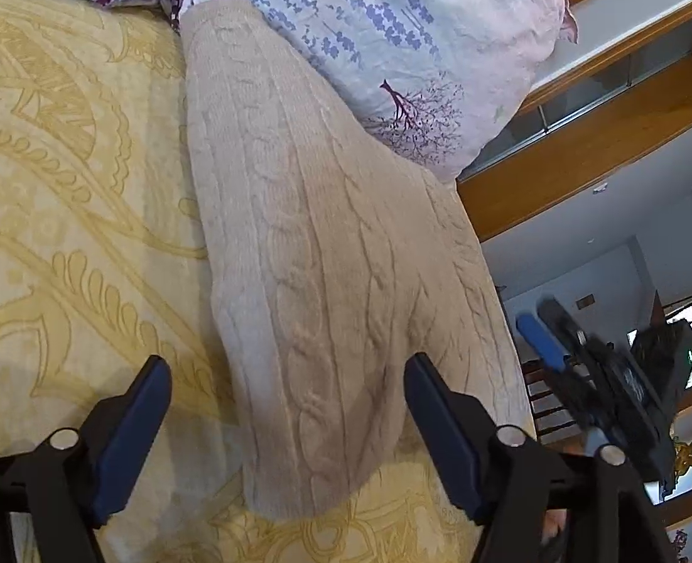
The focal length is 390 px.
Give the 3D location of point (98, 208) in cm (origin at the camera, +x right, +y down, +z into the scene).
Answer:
(-8.9, -2.6, 11.7)

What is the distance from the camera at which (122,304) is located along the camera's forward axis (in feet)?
0.372

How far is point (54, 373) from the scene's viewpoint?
0.086m

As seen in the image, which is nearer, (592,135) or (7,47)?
(7,47)

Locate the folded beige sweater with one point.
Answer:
(324, 256)

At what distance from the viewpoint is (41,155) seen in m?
0.101

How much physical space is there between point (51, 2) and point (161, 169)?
0.399ft

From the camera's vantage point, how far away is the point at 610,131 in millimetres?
1332

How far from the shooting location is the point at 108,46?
14.1cm

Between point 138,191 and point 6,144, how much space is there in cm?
5.8

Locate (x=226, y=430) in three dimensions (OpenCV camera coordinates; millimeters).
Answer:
(-43, 56, 132)

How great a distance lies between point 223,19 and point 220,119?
3.22 inches

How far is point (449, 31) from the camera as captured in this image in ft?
0.851

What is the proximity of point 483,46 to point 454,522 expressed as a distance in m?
0.394

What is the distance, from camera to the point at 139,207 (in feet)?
0.433

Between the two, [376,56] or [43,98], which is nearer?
[43,98]

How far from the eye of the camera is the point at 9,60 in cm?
9.2

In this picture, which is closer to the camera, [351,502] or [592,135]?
[351,502]
